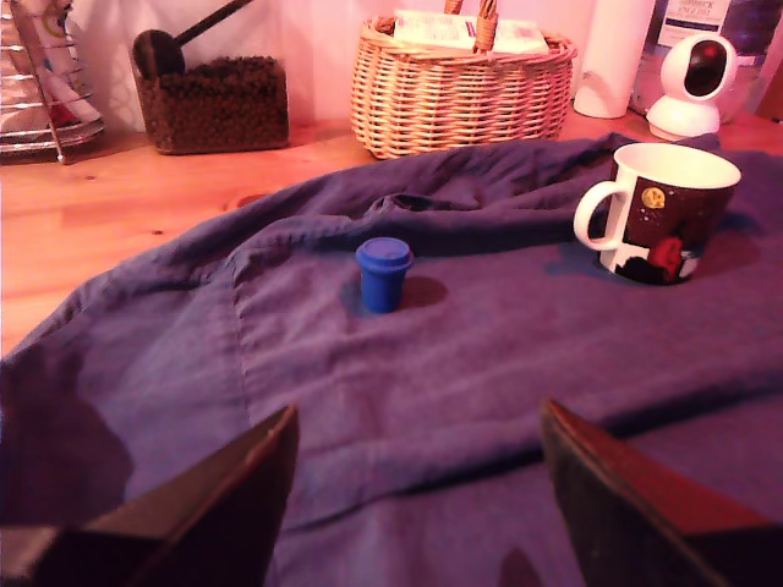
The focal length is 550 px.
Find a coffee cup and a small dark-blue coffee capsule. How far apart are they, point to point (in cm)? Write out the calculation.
Coffee cup: pixel (667, 210), depth: about 36.8 cm
Small dark-blue coffee capsule: pixel (385, 273), depth: about 33.4 cm
Offset in the image plane: about 19.1 cm
Depth offset = 36.8 - 33.4 = 3.4 cm
Total distance = sqrt(offset in the image plane^2 + depth offset^2) = sqrt(19.1^2 + 3.4^2) = 19.4 cm
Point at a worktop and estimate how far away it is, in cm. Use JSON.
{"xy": [122, 234], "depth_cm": 43.2}
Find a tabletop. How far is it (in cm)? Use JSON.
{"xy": [367, 404], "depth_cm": 28.3}
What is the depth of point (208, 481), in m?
0.09
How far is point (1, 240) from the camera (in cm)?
41.8
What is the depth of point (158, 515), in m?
0.08
